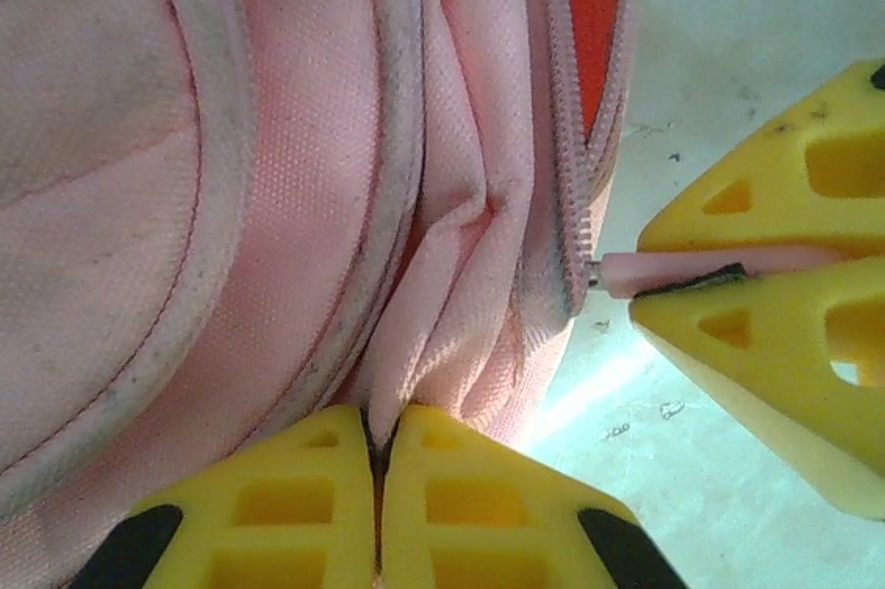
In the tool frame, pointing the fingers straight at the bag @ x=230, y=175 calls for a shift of 0.02 meters left and 0.04 meters up.
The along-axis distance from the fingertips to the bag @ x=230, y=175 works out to 0.01 meters.
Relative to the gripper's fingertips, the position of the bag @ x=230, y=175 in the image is higher.
